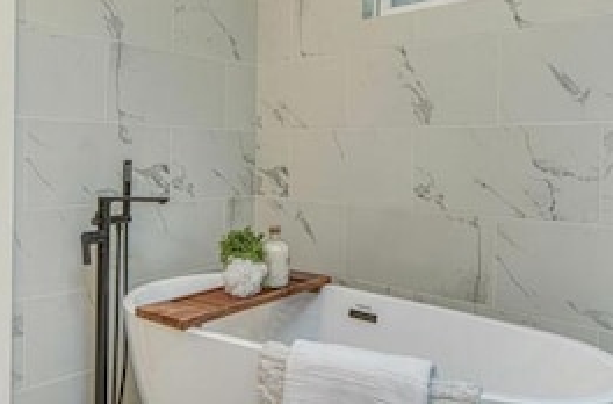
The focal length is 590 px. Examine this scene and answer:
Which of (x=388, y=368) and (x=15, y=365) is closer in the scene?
(x=388, y=368)

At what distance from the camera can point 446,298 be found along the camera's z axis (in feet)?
7.33

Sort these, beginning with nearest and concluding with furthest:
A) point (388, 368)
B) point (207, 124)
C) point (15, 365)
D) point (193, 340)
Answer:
point (388, 368) → point (193, 340) → point (15, 365) → point (207, 124)

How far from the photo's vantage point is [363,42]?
2.37 metres

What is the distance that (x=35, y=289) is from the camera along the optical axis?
6.46 feet

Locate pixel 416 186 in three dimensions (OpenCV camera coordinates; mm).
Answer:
(397, -67, 2279)

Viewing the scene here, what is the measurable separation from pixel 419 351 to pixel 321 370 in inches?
28.6

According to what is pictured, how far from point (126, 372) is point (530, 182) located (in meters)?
1.64

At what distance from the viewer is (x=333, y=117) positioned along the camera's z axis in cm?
248

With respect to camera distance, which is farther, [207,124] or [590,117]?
[207,124]

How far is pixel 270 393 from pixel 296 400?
0.08m

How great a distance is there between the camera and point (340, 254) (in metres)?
2.51

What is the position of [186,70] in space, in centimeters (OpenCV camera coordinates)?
(-51, -55, 239)

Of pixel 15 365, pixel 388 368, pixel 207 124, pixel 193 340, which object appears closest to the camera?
pixel 388 368

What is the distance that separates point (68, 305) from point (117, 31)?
1028 mm

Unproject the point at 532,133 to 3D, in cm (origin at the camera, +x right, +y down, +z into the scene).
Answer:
(72, -23, 201)

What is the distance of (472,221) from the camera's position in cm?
216

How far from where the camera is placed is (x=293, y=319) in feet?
7.43

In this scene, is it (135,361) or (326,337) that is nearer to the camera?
(135,361)

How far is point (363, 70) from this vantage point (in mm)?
2379

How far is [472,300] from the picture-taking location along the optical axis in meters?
2.18

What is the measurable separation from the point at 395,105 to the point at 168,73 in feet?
3.00

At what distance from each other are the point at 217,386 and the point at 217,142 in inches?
47.6
